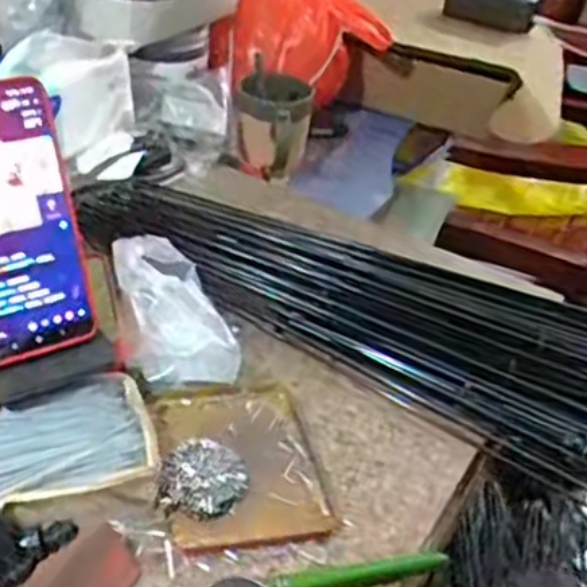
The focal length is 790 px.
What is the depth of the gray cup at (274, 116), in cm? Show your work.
Endpoints: (284, 73), (263, 178)
Real size ≈ 11.9 cm
Apparent size = √((284 − 263)² + (178 − 73)²) = 107 px
Distance from the camera = focal length × real size ÷ apparent size = 790 × 11.9 ÷ 107 = 87.9 cm
